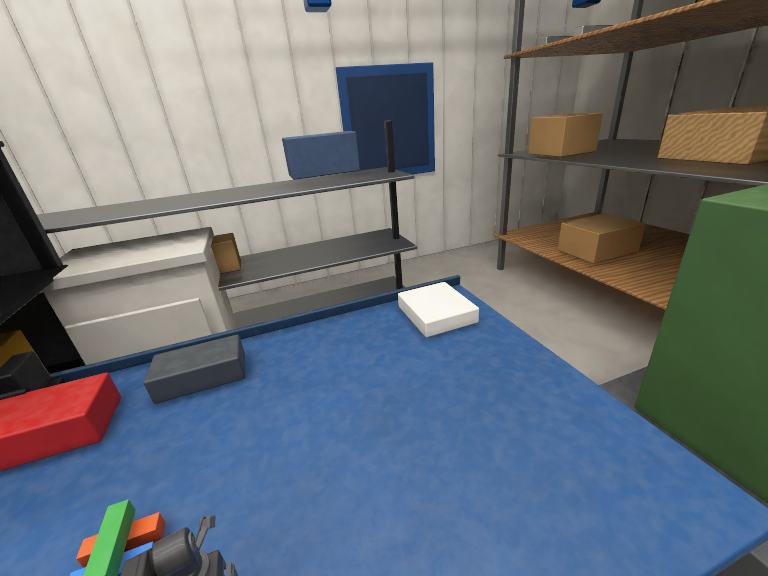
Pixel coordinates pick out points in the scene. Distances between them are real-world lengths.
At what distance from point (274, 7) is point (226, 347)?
3.62 meters

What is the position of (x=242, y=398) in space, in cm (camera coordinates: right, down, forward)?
(-57.4, 44.8, 140.9)

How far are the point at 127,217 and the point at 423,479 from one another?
7.022 ft

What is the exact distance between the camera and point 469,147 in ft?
15.63

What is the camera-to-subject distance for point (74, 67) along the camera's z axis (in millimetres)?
3130

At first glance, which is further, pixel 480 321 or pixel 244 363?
pixel 480 321

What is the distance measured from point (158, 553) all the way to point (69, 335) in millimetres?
1899

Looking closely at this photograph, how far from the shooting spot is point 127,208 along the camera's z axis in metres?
2.27

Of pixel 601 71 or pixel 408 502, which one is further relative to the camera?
pixel 601 71

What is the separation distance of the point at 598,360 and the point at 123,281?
3413 millimetres

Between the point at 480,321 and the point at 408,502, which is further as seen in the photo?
the point at 480,321

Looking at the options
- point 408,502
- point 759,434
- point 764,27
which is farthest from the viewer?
point 764,27

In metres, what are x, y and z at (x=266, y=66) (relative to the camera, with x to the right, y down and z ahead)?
(-1.223, -2.306, 3.617)

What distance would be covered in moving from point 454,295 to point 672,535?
1195 mm

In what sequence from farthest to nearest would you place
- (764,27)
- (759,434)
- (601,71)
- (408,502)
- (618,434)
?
(601,71) → (764,27) → (759,434) → (618,434) → (408,502)

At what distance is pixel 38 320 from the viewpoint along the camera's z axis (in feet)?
6.63

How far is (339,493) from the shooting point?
1.02m

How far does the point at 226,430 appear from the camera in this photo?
1.27m

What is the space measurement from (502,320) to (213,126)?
358.5 cm

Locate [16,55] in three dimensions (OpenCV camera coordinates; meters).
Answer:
(-3.151, -1.993, 2.979)

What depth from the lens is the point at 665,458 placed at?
1.03m

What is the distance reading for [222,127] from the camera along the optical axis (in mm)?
3693

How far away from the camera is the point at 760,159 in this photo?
2.35m
